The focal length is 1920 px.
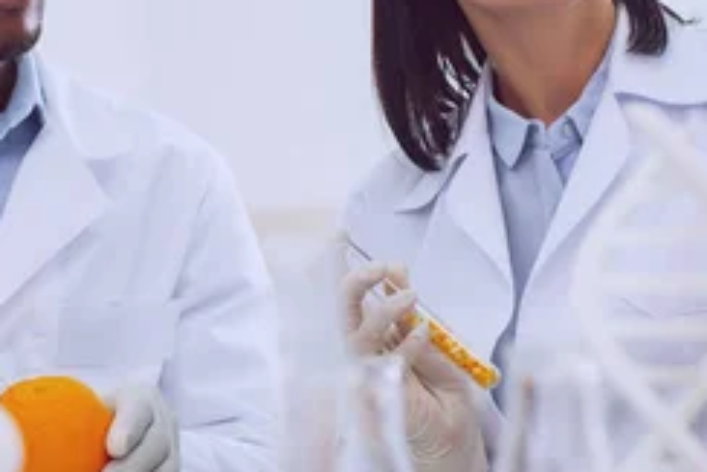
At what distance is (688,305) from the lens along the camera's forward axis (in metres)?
1.51

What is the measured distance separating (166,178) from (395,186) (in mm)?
249

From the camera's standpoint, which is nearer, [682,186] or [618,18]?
[682,186]

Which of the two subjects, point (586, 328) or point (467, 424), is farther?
point (467, 424)

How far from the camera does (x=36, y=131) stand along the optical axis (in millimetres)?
2068

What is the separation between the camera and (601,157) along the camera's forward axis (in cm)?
175

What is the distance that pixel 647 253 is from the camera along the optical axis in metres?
1.53

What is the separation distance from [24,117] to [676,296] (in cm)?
85

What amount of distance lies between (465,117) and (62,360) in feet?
2.24

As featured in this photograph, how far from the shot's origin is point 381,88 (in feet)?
6.81

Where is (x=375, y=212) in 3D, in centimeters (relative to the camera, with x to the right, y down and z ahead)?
(2, -2, 193)

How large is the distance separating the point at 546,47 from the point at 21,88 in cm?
58

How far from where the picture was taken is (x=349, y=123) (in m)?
5.78

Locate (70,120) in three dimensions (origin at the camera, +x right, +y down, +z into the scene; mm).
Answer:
(-304, -125, 2051)

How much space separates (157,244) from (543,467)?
1.20 metres

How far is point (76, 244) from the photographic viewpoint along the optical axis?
76.3 inches

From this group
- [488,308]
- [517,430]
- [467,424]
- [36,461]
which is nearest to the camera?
[517,430]

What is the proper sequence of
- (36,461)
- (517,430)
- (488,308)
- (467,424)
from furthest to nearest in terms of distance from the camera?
(488,308) → (467,424) → (36,461) → (517,430)

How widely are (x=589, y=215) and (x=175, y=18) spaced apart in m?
4.41

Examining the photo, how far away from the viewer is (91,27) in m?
5.66

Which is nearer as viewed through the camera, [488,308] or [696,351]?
[696,351]

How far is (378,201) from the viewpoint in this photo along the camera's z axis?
1.95 m

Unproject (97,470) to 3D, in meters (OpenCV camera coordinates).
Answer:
(-0.16, 0.15, 1.23)
